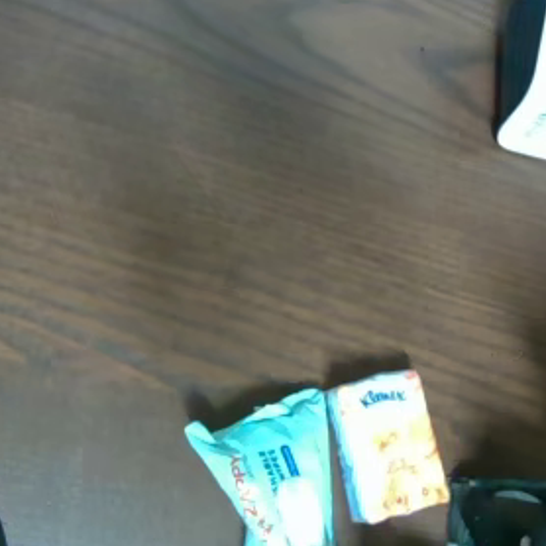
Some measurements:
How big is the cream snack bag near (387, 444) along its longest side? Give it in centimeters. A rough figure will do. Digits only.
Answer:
7
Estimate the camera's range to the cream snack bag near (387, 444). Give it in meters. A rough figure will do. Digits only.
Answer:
0.34
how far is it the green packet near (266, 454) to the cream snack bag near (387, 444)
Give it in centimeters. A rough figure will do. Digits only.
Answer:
7
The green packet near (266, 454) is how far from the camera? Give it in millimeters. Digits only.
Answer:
316
